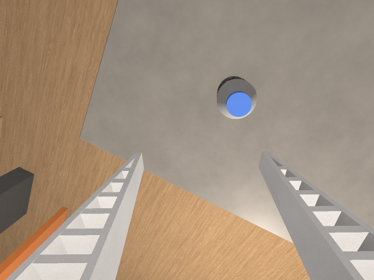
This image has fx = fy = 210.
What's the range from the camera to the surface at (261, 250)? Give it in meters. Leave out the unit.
1.632
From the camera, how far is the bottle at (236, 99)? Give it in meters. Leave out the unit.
0.248
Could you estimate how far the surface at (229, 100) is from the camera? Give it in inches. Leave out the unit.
9.9
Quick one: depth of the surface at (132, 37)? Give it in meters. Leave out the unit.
0.352
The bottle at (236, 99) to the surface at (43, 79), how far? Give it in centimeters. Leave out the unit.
157.8
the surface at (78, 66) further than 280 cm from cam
Nope.
